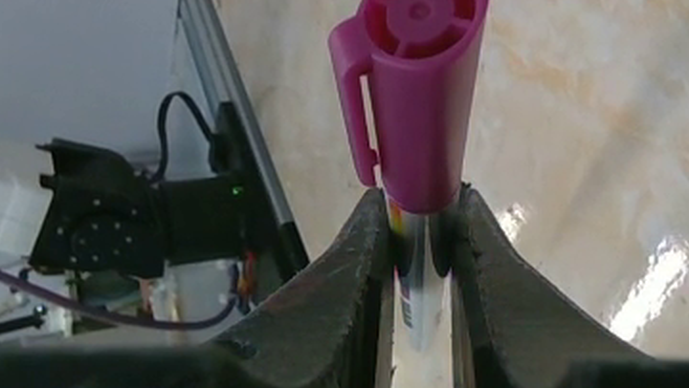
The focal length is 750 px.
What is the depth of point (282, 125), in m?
0.510
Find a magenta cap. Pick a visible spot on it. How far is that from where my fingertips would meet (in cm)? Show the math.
Where the fingertips would meet: pixel (428, 203), depth ≈ 14.9 cm
Magenta cap: pixel (412, 39), depth ≈ 8.3 cm
Ahead = object depth - fingertip depth = 8.3 - 14.9 = -6.6 cm
Right of the fingertips ≈ 0.0 cm
Down from the fingertips ≈ -2.7 cm
Distance = √(ahead² + right² + down²) = √((-6.6)² + 0.0² + (-2.7)²) = 7.1 cm
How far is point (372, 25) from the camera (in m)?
0.084
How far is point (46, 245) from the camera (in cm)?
47.2
